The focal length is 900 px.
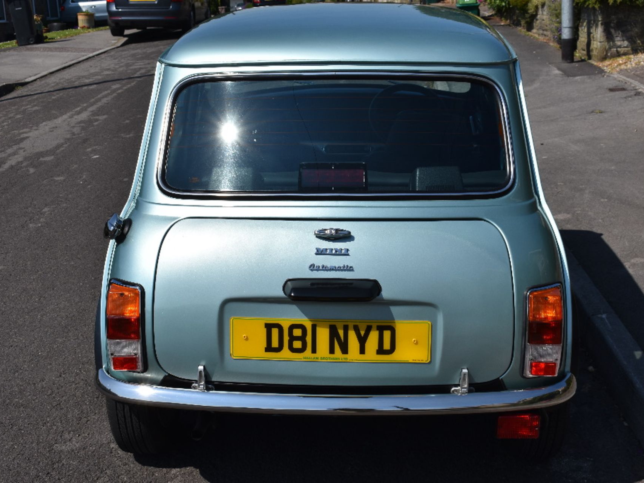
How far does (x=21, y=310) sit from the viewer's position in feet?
18.5

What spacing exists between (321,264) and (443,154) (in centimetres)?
76

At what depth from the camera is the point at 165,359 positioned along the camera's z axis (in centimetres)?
336

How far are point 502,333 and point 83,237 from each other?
459 centimetres

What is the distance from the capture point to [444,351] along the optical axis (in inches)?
130

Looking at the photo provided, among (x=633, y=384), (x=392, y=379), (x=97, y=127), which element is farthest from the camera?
(x=97, y=127)

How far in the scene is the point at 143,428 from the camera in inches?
142

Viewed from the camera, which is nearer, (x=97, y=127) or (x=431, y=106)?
(x=431, y=106)

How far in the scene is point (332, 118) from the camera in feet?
12.0

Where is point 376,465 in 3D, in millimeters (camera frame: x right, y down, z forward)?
(231, 950, 3814)

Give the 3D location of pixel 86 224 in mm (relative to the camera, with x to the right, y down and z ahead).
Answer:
(-1955, -138, 7450)

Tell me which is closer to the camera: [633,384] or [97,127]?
[633,384]

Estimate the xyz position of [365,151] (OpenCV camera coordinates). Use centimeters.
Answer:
(18, -37, 366)

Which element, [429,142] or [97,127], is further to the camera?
[97,127]

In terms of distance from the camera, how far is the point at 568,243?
254 inches

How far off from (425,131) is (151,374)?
57.7 inches

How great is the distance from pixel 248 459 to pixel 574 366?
1.42 meters

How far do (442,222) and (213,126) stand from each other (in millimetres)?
1025

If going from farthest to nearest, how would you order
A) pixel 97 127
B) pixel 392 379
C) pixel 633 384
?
pixel 97 127, pixel 633 384, pixel 392 379

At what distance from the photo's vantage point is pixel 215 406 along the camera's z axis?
3.27 m

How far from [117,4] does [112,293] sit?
834 inches

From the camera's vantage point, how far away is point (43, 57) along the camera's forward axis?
2003 cm

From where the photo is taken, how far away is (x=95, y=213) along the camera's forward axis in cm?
783
